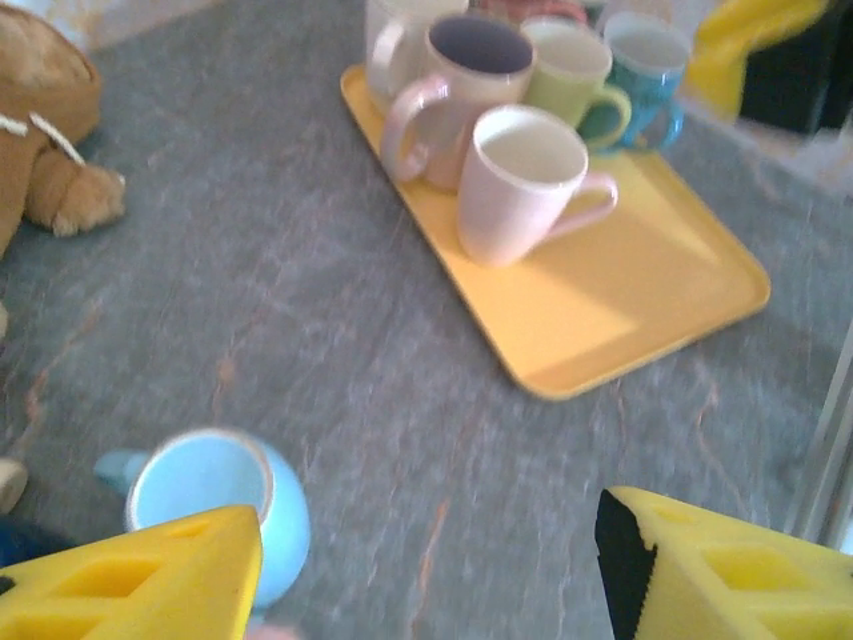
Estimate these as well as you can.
To focus on the pale-blue mug at [211, 467] instead of the handle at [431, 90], should a photographer set the lens farther or nearer?

nearer

Under the rule 'ignore the pale-blue mug at [211, 467] unless it is the farther of it and the handle from the lens', is the pale-blue mug at [211, 467] ignored?

yes

With pixel x growing to the right, is the x of the pale-blue mug at [211, 467] minus the x of the handle positive or negative?

negative

After mirroring the image horizontally, which of the two has the smaller x coordinate, the pale-blue mug at [211, 467] or the pale pink mug at [525, 167]?

the pale pink mug

From the wrist camera's view, which side of the pale pink mug at [525, 167] faces toward the gripper: left or right?

left

